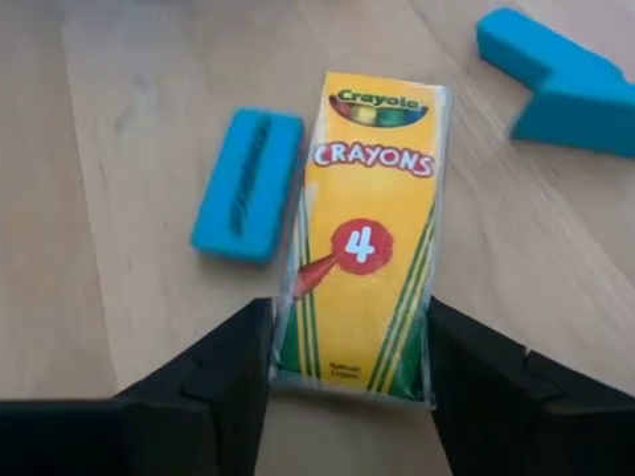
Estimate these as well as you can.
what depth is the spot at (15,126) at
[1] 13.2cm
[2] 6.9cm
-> 1
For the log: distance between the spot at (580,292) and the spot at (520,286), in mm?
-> 17mm.
